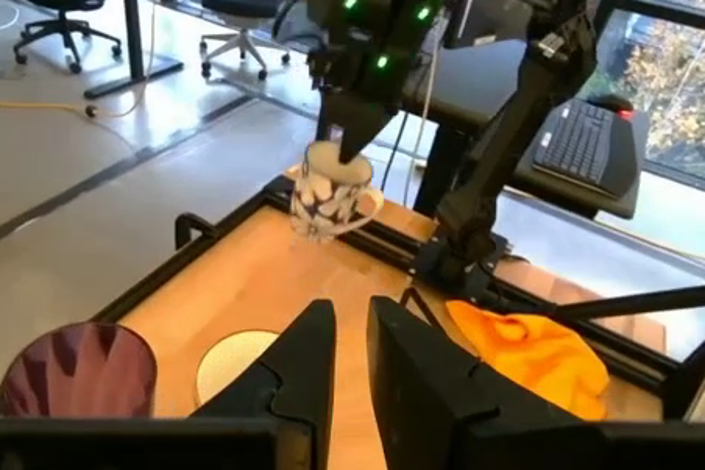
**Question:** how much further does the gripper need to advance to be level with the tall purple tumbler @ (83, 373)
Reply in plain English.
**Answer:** The tall purple tumbler @ (83, 373) lies ahead of the gripper tips, along the gripper axis, by 0.19 m.

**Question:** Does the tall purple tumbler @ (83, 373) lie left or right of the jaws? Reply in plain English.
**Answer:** Aligning the TCP with the tall purple tumbler @ (83, 373) requires a shift to the left.

